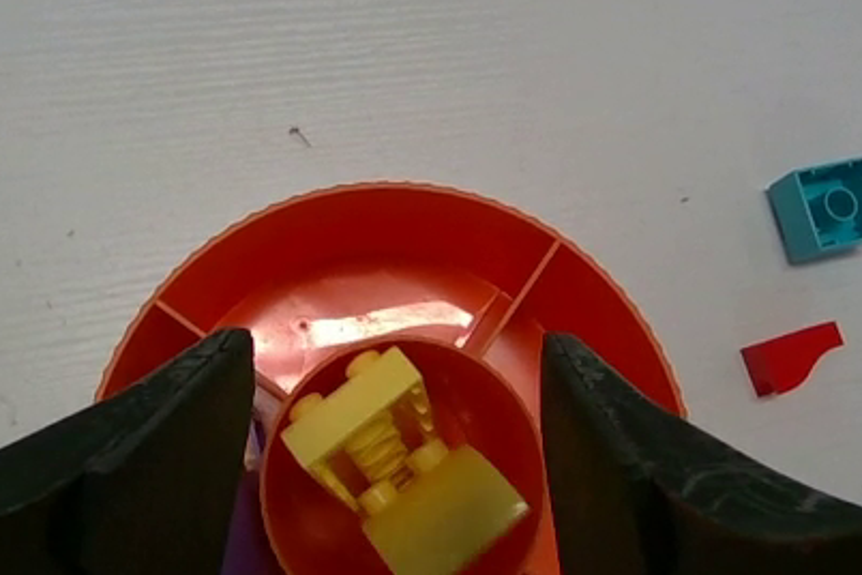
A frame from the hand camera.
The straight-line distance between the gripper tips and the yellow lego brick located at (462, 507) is 6.1 centimetres.
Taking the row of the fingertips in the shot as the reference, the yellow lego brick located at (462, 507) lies below it.
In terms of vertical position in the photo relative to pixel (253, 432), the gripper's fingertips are further up.
